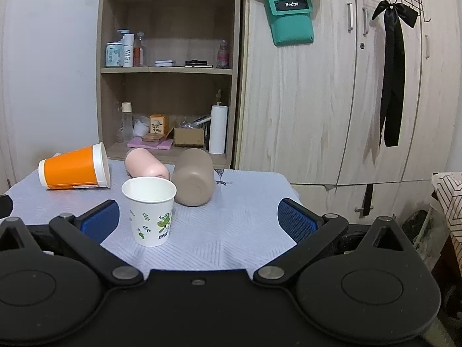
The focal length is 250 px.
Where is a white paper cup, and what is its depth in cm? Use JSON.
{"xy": [155, 225], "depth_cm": 30.5}
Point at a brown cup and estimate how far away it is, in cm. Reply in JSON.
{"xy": [192, 177], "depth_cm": 40.4}
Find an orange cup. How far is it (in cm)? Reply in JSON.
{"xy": [84, 168], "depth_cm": 41.9}
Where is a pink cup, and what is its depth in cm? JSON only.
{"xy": [141, 164], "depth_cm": 46.6}
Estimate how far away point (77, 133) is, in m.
1.249
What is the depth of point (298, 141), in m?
0.775
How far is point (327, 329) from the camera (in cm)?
3.4
